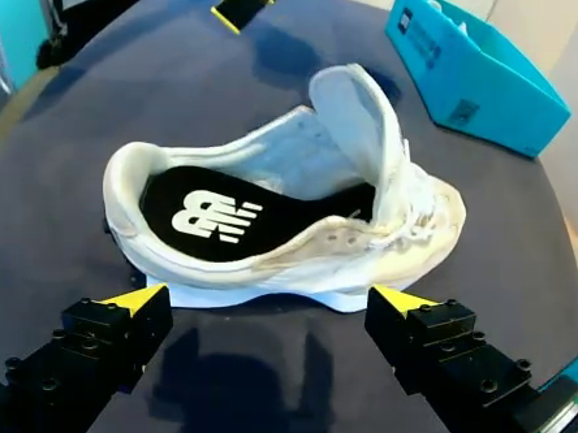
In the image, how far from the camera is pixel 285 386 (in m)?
0.18

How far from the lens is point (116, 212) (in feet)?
0.37

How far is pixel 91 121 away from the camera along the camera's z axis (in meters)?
0.26

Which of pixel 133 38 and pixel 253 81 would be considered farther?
pixel 133 38

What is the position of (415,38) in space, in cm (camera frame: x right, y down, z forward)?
(24.5, -32.1, 39.0)

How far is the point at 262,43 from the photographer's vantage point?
0.40 metres

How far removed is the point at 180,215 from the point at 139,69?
0.32 metres

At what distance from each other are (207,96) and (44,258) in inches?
10.51

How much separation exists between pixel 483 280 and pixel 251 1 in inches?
13.15

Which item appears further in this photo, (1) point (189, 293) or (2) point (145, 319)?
(1) point (189, 293)

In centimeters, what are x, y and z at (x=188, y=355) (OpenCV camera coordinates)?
(-7.3, 10.7, 17.9)

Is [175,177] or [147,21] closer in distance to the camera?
[175,177]

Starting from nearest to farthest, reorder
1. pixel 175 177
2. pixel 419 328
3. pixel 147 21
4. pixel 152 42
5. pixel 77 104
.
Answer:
pixel 419 328, pixel 175 177, pixel 77 104, pixel 152 42, pixel 147 21

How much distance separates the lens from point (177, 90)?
1.013 feet

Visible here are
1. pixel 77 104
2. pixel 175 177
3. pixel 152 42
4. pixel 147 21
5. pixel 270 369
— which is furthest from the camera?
pixel 147 21

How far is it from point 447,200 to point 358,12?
0.65m

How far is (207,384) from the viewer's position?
0.561 ft

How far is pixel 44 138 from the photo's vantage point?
24.0 cm

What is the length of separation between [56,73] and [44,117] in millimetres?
134

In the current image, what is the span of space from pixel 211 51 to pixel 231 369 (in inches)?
16.79

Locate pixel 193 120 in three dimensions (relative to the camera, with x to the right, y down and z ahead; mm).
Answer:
(-109, -109, 286)

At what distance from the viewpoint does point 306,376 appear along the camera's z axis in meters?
0.18

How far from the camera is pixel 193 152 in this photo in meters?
0.16
